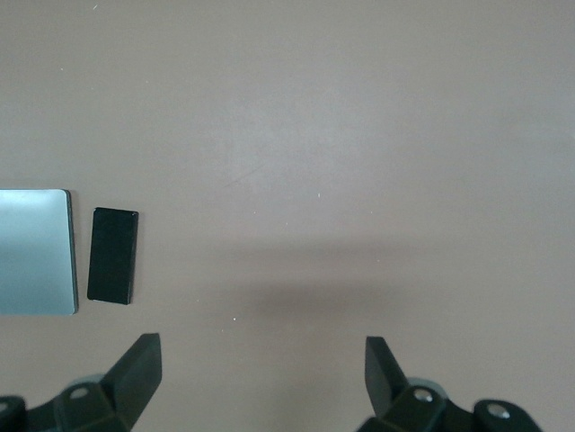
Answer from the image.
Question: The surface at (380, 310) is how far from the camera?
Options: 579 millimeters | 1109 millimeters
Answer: 579 millimeters

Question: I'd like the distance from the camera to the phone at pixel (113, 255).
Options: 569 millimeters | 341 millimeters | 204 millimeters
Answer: 569 millimeters

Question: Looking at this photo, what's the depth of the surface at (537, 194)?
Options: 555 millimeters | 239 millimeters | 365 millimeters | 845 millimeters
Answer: 555 millimeters

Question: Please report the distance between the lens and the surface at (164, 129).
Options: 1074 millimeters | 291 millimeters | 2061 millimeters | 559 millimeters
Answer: 559 millimeters

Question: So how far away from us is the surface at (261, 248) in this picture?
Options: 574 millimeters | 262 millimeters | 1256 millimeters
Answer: 574 millimeters

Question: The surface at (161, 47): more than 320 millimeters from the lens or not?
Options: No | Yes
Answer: Yes

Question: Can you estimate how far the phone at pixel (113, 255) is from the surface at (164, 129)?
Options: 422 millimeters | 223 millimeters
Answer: 223 millimeters

